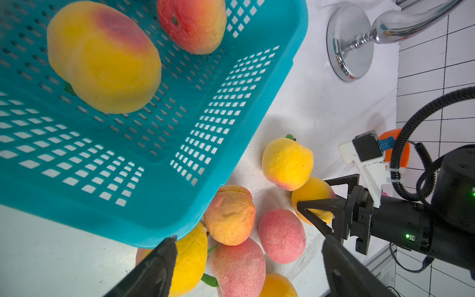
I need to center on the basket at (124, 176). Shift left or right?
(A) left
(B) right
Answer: A
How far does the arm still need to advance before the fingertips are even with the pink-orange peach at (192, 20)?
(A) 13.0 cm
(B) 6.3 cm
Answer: A
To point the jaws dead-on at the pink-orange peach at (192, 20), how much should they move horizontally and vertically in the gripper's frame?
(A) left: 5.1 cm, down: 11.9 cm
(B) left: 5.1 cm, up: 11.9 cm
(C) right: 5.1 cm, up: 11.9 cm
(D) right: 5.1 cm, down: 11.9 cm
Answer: B
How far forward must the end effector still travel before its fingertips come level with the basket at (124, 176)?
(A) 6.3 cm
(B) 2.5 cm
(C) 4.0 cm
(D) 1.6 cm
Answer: A
